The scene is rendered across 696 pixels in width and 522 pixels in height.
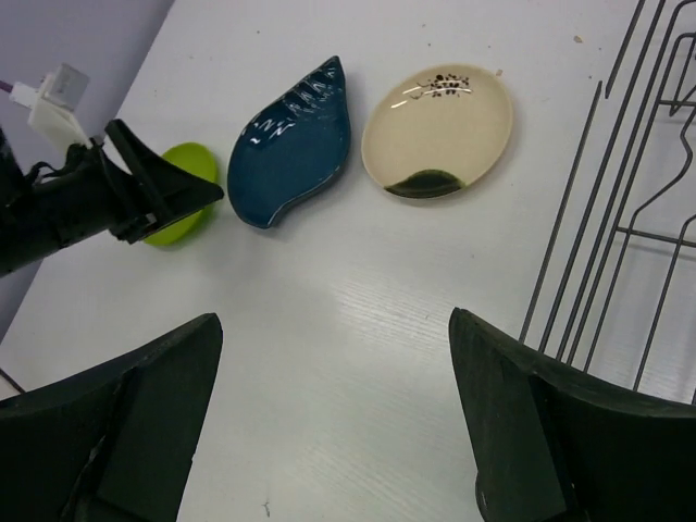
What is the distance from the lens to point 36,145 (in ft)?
2.227

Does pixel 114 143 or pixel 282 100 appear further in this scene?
pixel 282 100

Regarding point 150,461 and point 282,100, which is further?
point 282,100

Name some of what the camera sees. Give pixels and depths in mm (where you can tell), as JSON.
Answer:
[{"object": "small cream plate", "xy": [438, 131], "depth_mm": 431}, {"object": "lime-green plate", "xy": [194, 159], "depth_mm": 587}, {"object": "dark teal teardrop plate", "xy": [294, 147], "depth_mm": 496}, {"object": "black wire dish rack", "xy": [609, 218]}]

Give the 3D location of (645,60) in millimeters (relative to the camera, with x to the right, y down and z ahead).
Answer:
(252, -174, 362)

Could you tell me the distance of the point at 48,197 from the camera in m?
0.342

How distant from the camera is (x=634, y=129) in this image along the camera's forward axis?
348 millimetres

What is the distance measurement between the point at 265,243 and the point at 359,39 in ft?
0.912

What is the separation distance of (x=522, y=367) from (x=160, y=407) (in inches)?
3.26

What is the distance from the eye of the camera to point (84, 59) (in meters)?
0.704

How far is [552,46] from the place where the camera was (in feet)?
1.332

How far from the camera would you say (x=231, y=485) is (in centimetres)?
41.5

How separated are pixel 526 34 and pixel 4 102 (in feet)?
2.377

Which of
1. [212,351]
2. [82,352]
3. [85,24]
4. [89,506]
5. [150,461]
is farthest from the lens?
[85,24]

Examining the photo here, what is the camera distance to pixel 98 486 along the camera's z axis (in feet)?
0.249

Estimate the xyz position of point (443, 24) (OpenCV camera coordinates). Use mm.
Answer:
(104, -268, 476)

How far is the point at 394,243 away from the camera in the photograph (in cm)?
41.7

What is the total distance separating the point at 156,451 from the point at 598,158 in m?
0.382
